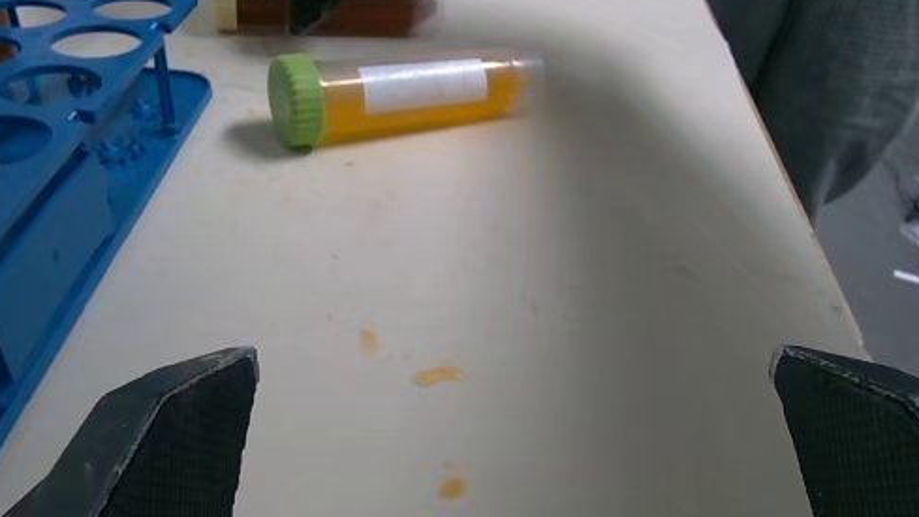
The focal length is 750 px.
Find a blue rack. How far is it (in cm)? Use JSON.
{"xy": [25, 166], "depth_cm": 18.3}
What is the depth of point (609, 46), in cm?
42.1
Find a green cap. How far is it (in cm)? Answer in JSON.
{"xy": [297, 94], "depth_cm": 26.9}
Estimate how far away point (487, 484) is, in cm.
17.6
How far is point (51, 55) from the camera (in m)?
0.23
